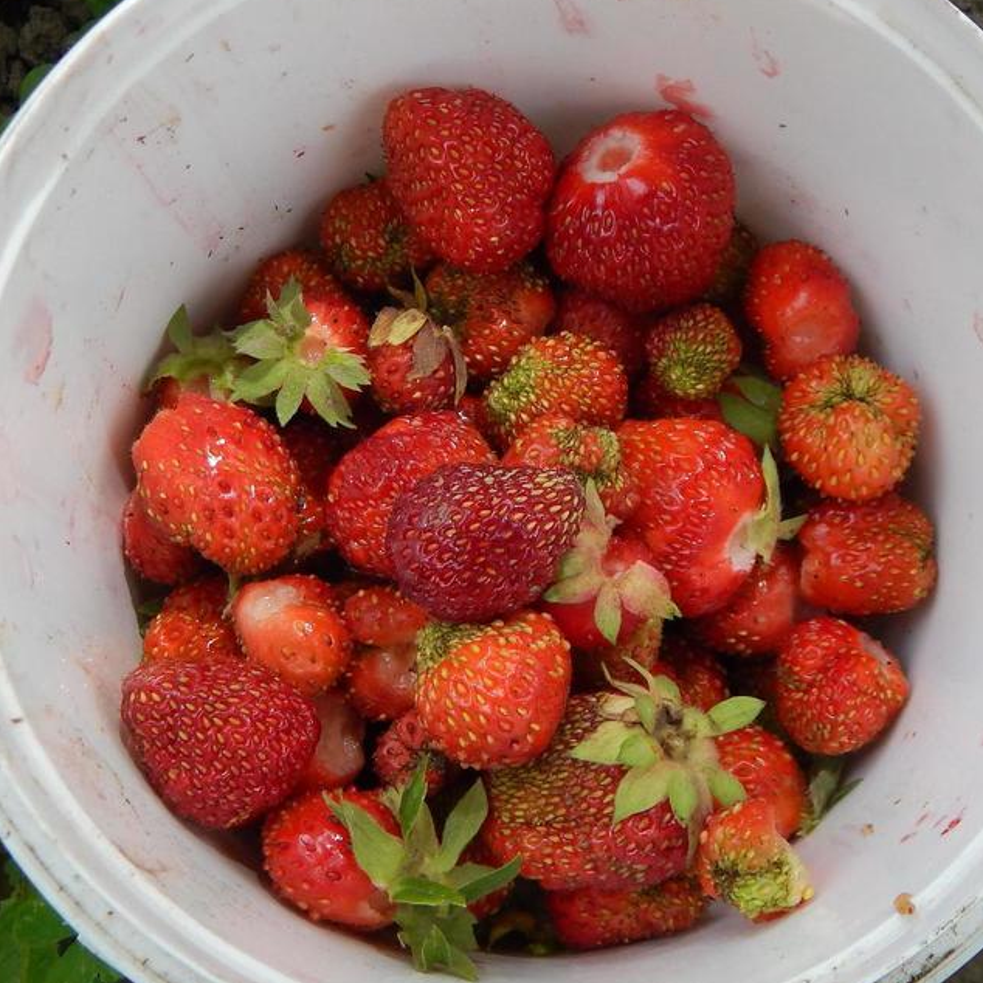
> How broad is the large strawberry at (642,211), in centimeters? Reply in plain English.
The breadth of the large strawberry at (642,211) is about 3.5 centimeters.
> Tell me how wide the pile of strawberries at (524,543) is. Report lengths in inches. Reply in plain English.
The pile of strawberries at (524,543) is roughly 5.4 inches across.
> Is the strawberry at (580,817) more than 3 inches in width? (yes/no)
No.
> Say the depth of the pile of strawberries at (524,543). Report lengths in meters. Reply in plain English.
The z-distance from the camera to the pile of strawberries at (524,543) is 0.351 meters.
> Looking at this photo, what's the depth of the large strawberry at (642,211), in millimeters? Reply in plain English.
From where the picture was taken, the large strawberry at (642,211) is about 378 millimeters away.
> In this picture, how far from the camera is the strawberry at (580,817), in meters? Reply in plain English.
The z-distance from the camera to the strawberry at (580,817) is 0.358 meters.
